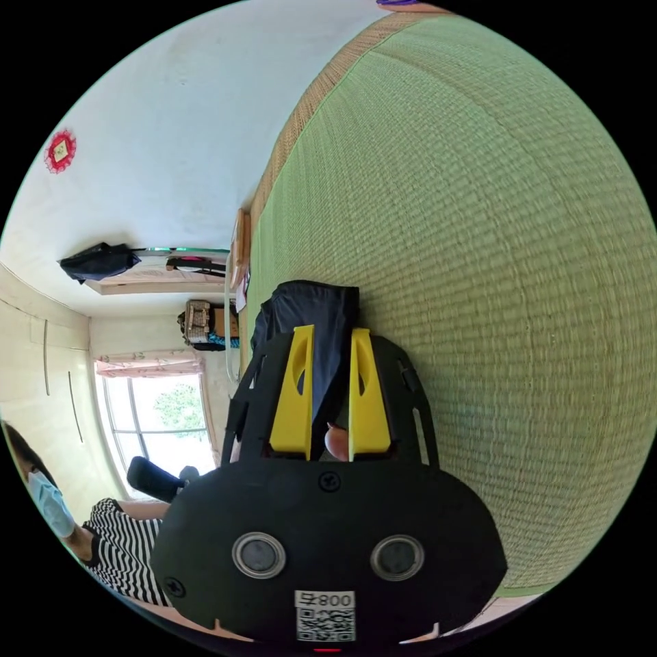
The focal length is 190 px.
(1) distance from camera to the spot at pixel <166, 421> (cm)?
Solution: 278.1 cm
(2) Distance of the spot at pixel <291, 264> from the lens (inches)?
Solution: 16.8 in
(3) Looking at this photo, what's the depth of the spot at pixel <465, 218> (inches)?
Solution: 4.4 in
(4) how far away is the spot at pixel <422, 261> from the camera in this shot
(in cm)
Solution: 15.3 cm
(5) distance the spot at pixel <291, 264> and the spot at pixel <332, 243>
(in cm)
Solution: 17.9 cm
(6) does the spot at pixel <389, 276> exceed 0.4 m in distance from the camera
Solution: no
